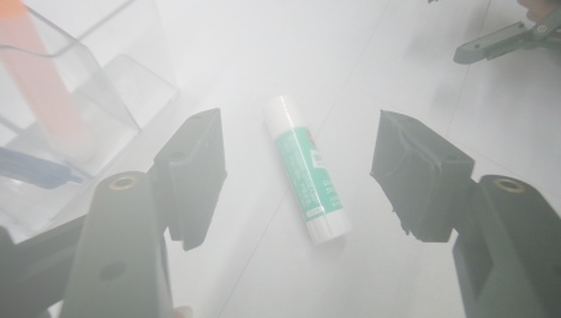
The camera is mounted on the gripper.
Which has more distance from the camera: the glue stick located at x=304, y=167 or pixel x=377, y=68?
It's pixel x=377, y=68.
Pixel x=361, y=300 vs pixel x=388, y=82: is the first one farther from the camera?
No
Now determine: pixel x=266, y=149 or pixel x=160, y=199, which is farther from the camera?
Pixel x=266, y=149, I'd say.
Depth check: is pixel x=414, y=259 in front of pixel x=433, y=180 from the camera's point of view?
No
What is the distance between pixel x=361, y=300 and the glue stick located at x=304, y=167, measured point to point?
Roughly 8.8 centimeters in a straight line.
